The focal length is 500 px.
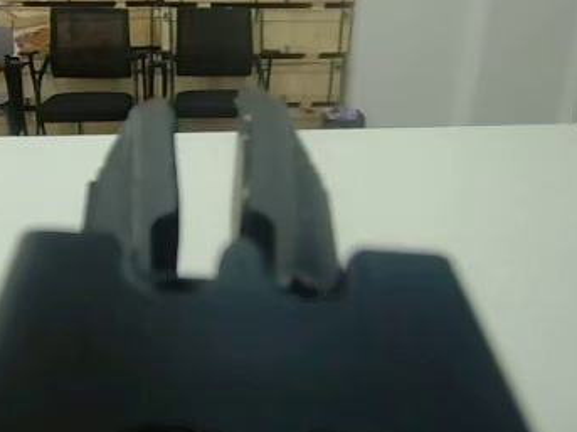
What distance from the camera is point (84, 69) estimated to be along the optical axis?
2504 mm

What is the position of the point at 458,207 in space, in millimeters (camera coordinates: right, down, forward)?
(147, -9, 472)

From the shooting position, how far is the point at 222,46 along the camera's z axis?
8.650 ft

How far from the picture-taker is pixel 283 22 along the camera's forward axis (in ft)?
9.346

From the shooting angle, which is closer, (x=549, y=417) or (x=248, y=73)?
(x=549, y=417)

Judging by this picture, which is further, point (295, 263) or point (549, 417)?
point (549, 417)

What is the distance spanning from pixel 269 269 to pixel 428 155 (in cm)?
58.3

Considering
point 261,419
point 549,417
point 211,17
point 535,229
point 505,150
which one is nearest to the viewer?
point 261,419

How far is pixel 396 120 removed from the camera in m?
2.878

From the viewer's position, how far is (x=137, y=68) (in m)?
2.689

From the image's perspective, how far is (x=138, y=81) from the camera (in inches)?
109.19

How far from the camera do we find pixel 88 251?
5.9cm

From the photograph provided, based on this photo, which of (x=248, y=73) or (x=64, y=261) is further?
(x=248, y=73)

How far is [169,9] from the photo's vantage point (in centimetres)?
279.0

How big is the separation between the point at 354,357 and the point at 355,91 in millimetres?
3011

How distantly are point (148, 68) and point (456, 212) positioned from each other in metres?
2.626

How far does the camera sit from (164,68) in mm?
2788

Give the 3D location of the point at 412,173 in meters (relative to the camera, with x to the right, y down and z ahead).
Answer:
(0.129, -0.046, 0.552)

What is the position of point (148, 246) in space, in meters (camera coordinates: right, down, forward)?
(-0.020, 0.004, 0.069)

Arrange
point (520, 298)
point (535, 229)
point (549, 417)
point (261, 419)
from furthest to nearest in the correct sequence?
point (535, 229) → point (520, 298) → point (549, 417) → point (261, 419)

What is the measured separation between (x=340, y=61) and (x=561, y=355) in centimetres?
286.9

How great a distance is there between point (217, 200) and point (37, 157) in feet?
0.814

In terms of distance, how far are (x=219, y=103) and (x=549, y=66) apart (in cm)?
158.7
